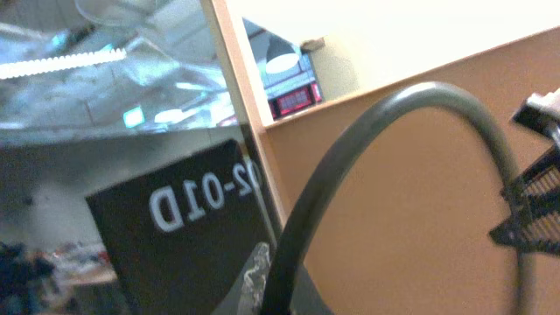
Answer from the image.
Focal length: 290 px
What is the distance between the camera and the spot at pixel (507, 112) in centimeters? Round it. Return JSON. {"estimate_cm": 63}
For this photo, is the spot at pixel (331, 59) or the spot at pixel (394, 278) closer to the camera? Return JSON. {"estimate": "spot at pixel (394, 278)"}
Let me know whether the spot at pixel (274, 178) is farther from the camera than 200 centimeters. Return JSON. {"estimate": false}
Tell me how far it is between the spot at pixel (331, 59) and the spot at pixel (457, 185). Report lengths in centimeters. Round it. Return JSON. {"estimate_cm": 162}
